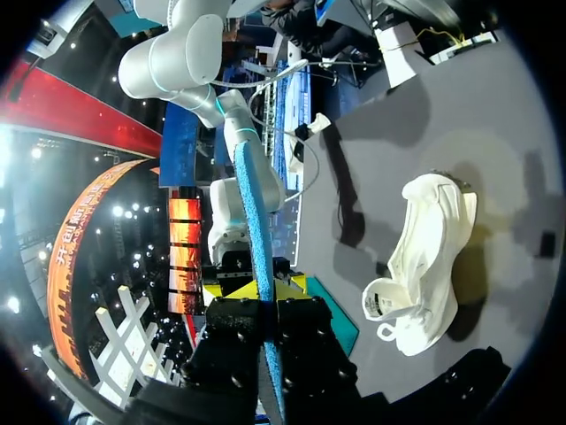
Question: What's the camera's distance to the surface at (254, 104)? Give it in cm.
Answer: roughly 225.3 cm

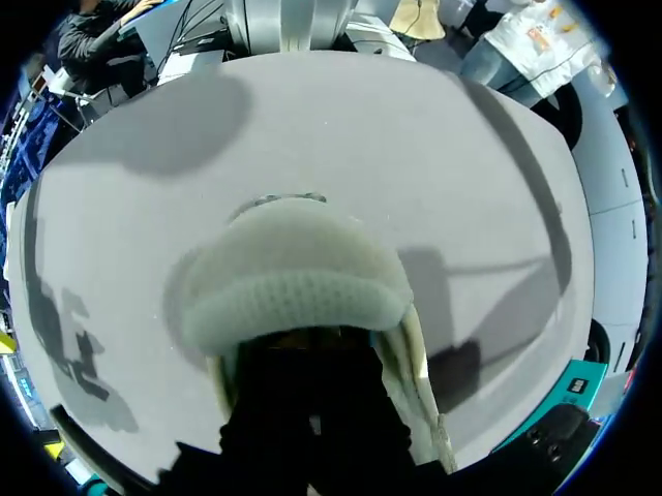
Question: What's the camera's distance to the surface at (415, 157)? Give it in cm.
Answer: roughly 17.0 cm

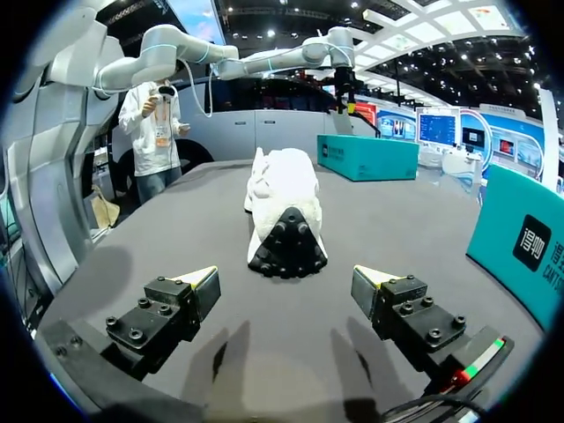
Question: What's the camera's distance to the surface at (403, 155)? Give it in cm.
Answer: roughly 54.9 cm

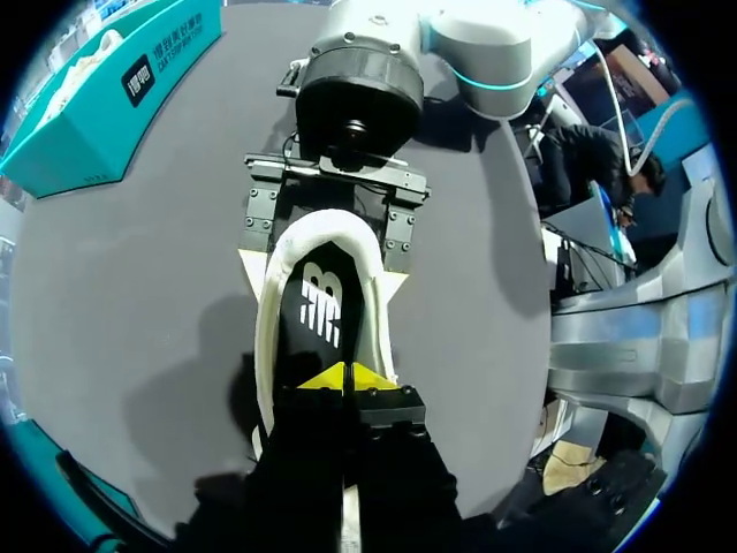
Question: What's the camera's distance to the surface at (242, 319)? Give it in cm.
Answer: roughly 18.9 cm

